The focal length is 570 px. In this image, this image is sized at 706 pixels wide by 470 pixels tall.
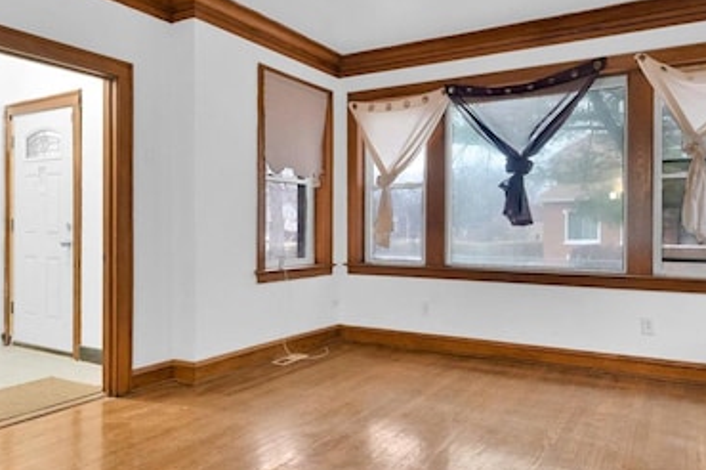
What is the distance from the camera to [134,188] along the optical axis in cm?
389

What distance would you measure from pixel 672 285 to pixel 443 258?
1.80 m

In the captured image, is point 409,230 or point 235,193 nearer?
point 235,193

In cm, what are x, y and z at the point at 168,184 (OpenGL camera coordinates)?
(-132, 36, -408)

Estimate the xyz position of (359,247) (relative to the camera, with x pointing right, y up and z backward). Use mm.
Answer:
(67, -117, -5473)

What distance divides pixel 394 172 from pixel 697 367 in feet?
9.25

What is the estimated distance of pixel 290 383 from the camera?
13.3 feet

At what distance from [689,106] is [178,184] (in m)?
3.65

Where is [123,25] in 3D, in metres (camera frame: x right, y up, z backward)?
(-1.53, 1.39, -3.79)

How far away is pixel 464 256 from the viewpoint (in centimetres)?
502

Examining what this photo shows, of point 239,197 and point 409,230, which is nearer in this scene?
point 239,197

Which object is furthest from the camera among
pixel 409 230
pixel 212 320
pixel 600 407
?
pixel 409 230

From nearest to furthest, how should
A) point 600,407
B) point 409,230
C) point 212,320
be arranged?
point 600,407 < point 212,320 < point 409,230

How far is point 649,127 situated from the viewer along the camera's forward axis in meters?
4.17

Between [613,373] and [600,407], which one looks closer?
[600,407]

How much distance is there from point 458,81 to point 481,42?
1.20 ft

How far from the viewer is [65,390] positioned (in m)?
3.87

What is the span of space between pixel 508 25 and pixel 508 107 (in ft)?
2.16

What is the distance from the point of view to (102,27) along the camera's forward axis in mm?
3658

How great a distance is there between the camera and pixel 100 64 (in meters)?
3.64

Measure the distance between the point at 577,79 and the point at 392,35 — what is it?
1588 mm

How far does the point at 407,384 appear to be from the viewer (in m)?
4.01

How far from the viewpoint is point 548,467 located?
2.62 metres
